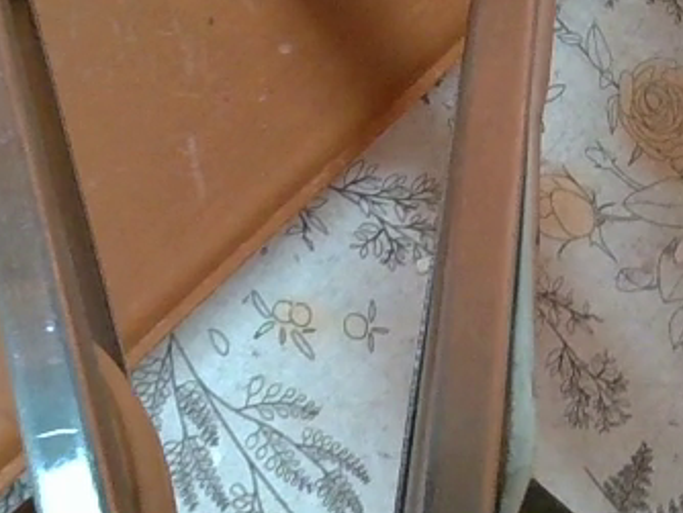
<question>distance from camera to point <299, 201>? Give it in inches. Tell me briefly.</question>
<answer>Looks like 6.8 in.</answer>
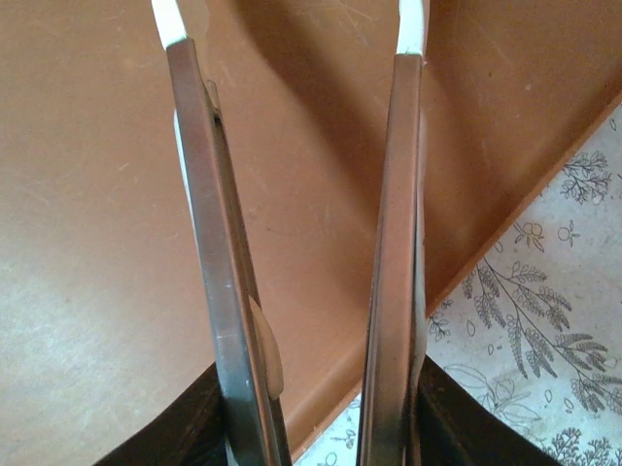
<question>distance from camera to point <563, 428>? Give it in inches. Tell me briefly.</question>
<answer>Looks like 6.5 in.</answer>
